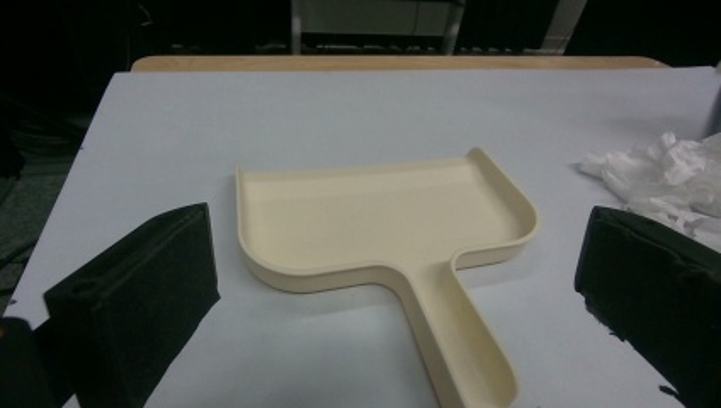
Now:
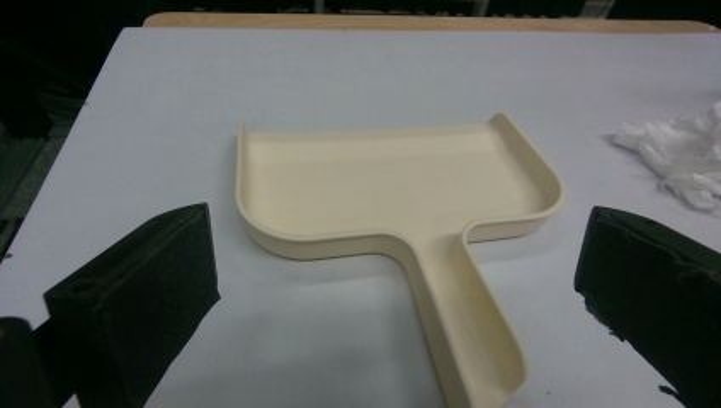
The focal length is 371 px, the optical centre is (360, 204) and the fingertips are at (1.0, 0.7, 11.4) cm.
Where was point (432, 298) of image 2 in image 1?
[427, 322]
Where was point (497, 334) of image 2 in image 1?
[489, 353]
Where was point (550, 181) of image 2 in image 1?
[525, 209]
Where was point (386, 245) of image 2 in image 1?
[381, 275]
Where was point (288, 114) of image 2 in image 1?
[279, 153]
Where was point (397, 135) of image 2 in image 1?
[383, 170]
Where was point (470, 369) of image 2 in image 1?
[466, 388]
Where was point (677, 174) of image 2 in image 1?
[637, 198]
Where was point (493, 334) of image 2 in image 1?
[485, 353]
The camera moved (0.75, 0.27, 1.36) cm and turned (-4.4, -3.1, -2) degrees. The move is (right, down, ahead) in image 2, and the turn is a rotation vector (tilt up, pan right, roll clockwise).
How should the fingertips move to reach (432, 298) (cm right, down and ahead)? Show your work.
Match in image 1: (427, 322)
Lens distortion: small
With the camera's turn undone = (427, 322) rotated by (4.4, 3.1, 2) degrees = (443, 295)
Disparity in x = 443 - 432 = 11 px
Pixels from centre = 443 - 360 = 83 px
Depth = (focal length × move right - pixels from centre × move ahead) / disparity = (371 × 0.75 - 83 × 1.36) / 11 = (278.25 - 112.88) / 11 = 165.37 / 11 = 15.0 cm
Right of the camera = (x - centre x) × depth / focal length = (432 - 360) × 15.0 / 371 = 2.9 cm
Down from the camera = (y - centre y) × depth / focal length = (298 - 204) × 15.0 / 371 = 3.8 cm
From the fingertips = (right, down, depth) - fingertips = (2.9, 3.8, 15.0) - (1.0, 0.7, 11.4) = (1.9, 3.1, 3.6) cm
Between the fingers? no
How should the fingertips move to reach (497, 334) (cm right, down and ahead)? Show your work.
Match in image 1: (489, 353)
Lens distortion: small
With the camera's turn undone = (489, 353) rotated by (4.4, 3.1, 2) degrees = (503, 328)
Disparity in x = 503 - 497 = 6 px, too small to triangulate
Depth ≈ 14.6 cm
Right of the camera = (x - centre x) × depth / focal length = (497 - 360) × 14.6 / 371 = 5.4 cm
Down from the camera = (y - centre y) × depth / focal length = (334 - 204) × 14.6 / 371 = 5.1 cm
From the fingertips = (right, down, depth) - fingertips = (5.4, 5.1, 14.6) - (1.0, 0.7, 11.4) = (4.4, 4.4, 3.2) cm
Between the fingers? no
